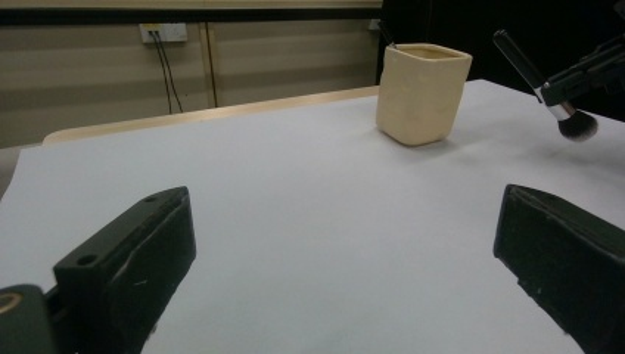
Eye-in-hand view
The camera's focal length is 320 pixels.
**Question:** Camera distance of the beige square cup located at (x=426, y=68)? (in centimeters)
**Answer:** The beige square cup located at (x=426, y=68) sits about 34.6cm away.

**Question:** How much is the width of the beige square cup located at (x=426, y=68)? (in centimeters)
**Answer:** The beige square cup located at (x=426, y=68): about 9.5cm.

